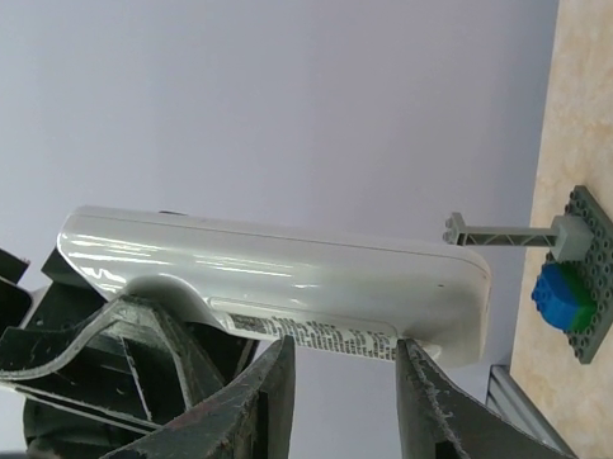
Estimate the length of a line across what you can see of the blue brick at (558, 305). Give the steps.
Real size ≈ 5.7 cm
Endpoints: (539, 274), (570, 323)
Size in pixels = sqrt((570 - 539)^2 + (323 - 274)^2) = 58 px
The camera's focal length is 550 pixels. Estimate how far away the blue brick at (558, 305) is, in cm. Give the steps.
Depth = focal length * real size / size in pixels = 550 * 5.7 / 58 = 54.1 cm
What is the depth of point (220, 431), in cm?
8.3
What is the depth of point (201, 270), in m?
0.151
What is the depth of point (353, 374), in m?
0.766
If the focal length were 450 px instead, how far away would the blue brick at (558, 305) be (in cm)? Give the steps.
Depth = focal length * real size / size in pixels = 450 * 5.7 / 58 = 44.2 cm
